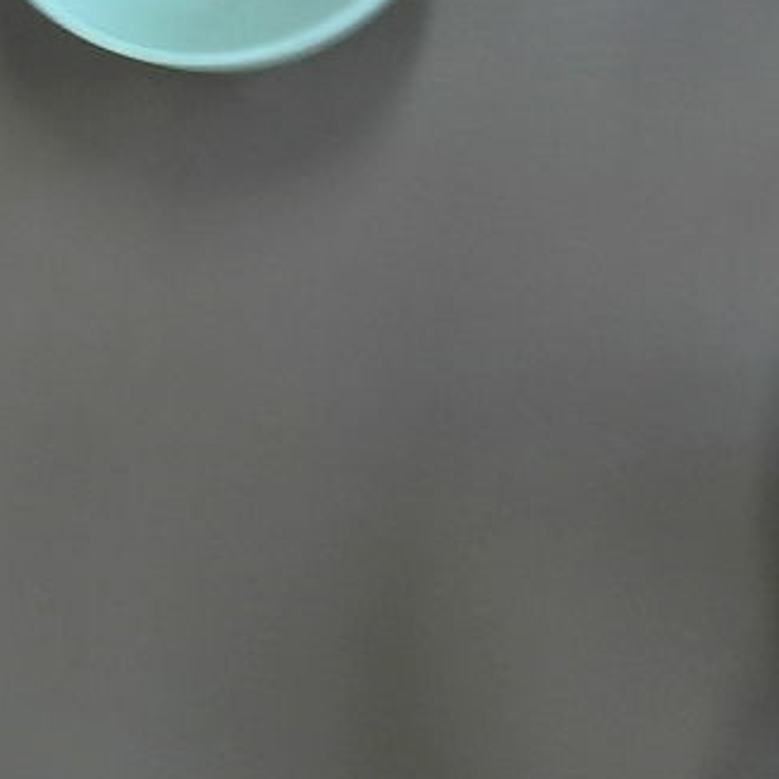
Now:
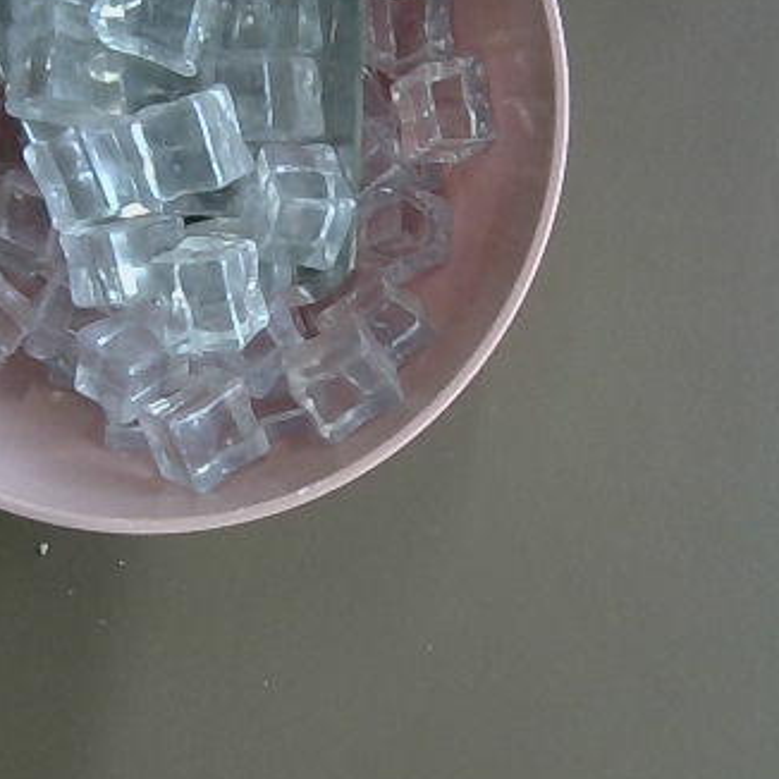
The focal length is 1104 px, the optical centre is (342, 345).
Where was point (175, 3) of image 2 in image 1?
out of view
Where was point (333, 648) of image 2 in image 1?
out of view
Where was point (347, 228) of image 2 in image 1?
out of view
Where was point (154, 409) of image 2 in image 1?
out of view
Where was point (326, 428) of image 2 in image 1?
out of view
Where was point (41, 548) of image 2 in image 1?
out of view
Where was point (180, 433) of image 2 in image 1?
out of view
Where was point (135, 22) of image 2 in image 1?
out of view
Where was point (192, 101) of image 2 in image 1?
out of view
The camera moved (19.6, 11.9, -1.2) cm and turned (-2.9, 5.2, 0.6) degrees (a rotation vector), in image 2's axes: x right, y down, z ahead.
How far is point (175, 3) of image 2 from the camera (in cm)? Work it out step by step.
Same point in image 1: out of view, so can't triangulate
Depth by eye ≈ 25.7 cm
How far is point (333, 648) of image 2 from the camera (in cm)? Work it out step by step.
Same point in image 1: out of view, so can't triangulate
Depth by eye ≈ 36.3 cm
